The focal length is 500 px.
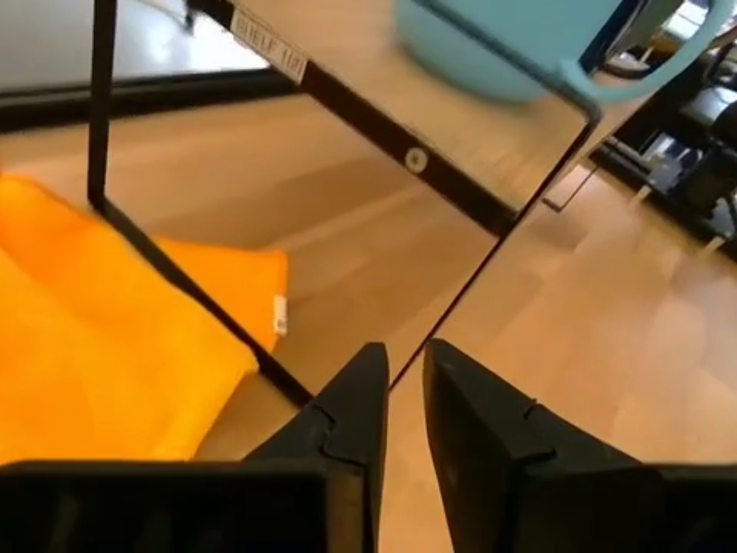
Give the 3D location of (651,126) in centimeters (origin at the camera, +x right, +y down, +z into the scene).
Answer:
(53.6, -28.4, 96.1)

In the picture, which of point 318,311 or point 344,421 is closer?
point 344,421

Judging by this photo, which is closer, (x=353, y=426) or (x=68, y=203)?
(x=353, y=426)

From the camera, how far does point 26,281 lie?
0.649ft

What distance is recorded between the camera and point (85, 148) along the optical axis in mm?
305

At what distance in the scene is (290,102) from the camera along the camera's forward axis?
1.521 ft

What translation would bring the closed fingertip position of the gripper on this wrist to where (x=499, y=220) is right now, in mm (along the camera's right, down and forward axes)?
(32, -36, 36)

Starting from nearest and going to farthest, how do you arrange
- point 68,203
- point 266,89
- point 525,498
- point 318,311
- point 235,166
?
1. point 525,498
2. point 68,203
3. point 318,311
4. point 235,166
5. point 266,89

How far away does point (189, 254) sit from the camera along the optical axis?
27.8 cm

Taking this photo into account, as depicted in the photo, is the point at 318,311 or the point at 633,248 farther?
the point at 633,248

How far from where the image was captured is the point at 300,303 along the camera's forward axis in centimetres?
29.1

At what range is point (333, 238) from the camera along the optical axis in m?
0.347

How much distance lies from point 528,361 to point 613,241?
276mm

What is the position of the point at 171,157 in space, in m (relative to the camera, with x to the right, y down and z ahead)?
(-0.135, -0.081, 0.334)

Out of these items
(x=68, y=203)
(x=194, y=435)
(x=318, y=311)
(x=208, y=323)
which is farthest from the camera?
(x=318, y=311)

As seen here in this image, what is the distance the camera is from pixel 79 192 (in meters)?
0.278

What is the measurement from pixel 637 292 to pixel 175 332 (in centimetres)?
44.0

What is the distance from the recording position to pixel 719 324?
511 millimetres

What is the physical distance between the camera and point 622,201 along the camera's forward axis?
2.128ft

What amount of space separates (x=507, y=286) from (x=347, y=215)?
0.139 metres

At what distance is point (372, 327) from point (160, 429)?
0.147 m

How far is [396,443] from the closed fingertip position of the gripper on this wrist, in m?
0.158

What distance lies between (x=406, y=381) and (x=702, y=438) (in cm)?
24.0

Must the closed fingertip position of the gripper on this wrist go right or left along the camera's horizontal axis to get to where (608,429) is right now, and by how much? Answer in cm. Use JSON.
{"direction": "right", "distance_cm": 15.1}

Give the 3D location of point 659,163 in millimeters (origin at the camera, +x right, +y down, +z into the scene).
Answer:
(419, -163, 732)

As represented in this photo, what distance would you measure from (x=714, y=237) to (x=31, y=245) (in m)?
0.736

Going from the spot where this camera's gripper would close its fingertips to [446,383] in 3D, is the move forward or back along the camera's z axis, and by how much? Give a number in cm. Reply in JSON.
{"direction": "back", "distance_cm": 2.4}
